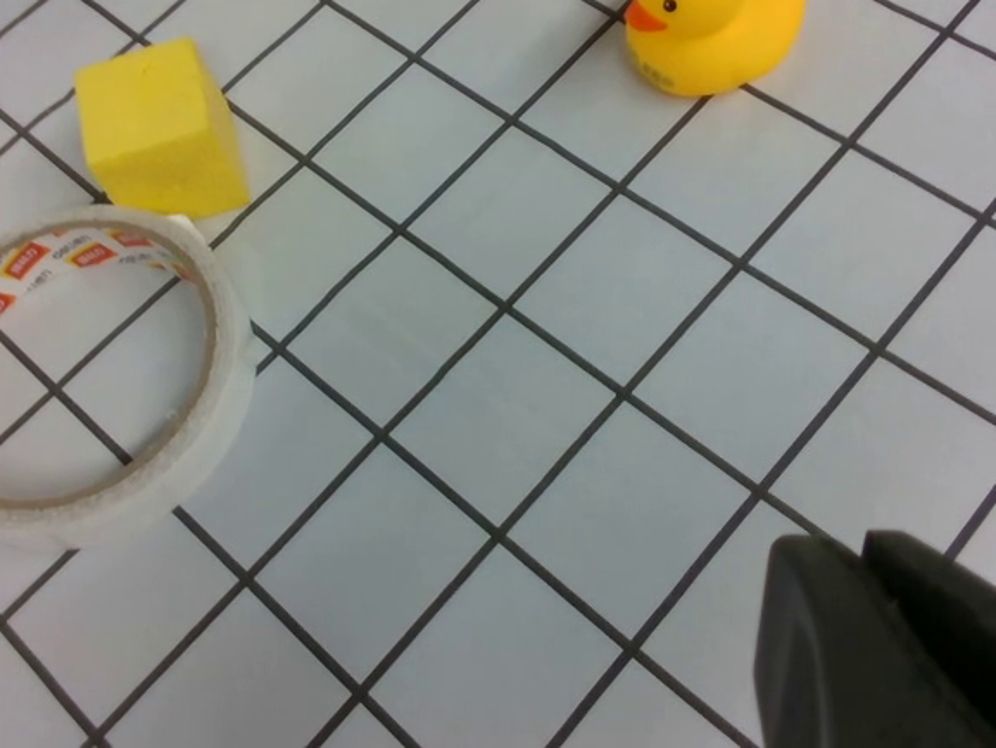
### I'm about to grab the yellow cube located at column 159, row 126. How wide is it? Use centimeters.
It measures about 4.4 centimeters.

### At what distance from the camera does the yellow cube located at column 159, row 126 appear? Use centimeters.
That's 27.3 centimeters.

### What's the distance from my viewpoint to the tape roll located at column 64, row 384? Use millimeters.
Estimated at 281 millimeters.

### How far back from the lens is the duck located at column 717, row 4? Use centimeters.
About 26.9 centimeters from the camera.

